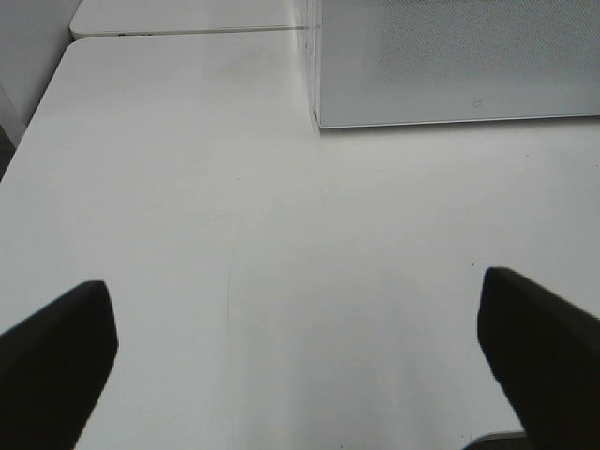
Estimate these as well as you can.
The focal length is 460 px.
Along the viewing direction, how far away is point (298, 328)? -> about 38.2 centimeters
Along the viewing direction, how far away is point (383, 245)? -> about 43.6 centimeters
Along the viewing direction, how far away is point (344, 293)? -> about 40.3 centimeters
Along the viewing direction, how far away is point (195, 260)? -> about 42.9 centimeters
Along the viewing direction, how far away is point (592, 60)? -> about 48.3 centimeters
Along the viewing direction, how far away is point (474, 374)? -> about 35.6 centimeters
